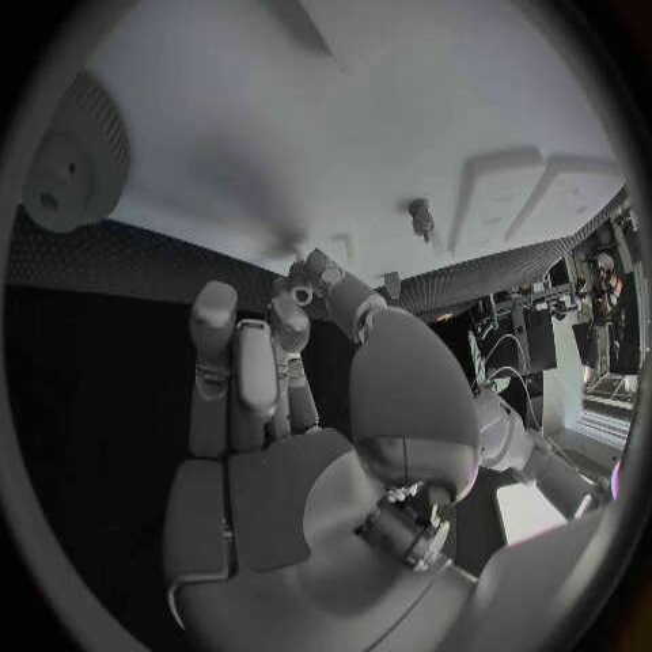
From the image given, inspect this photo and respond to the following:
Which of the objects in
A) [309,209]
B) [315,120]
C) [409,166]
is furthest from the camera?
[309,209]

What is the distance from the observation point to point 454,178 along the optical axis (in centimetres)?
7.5

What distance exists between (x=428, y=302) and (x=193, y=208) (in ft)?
1.747

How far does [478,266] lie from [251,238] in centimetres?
32.3

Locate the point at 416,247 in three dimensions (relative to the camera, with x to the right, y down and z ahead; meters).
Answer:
(0.092, -0.061, 0.157)

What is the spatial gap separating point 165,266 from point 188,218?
2.83 inches

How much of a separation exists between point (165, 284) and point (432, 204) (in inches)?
9.70

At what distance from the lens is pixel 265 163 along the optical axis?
0.067m

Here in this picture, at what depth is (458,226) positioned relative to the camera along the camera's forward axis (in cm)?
11.4

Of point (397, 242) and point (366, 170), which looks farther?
point (397, 242)

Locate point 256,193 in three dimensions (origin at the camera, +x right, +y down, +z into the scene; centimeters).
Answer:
(-3.3, -5.5, 8.2)

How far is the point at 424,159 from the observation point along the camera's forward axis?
68 mm

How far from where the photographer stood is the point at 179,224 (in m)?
0.085

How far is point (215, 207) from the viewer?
82 mm

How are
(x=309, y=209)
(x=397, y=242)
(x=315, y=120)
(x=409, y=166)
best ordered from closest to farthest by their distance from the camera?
(x=315, y=120) → (x=409, y=166) → (x=309, y=209) → (x=397, y=242)

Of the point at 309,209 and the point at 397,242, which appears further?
the point at 397,242

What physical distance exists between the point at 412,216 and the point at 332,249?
0.067 metres

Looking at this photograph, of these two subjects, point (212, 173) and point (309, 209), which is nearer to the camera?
point (212, 173)

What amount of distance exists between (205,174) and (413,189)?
0.358ft

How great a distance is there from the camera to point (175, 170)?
5.4cm

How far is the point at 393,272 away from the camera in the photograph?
0.689 ft

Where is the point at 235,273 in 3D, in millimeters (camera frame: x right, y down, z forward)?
(-83, -41, 166)

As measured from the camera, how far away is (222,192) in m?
0.075
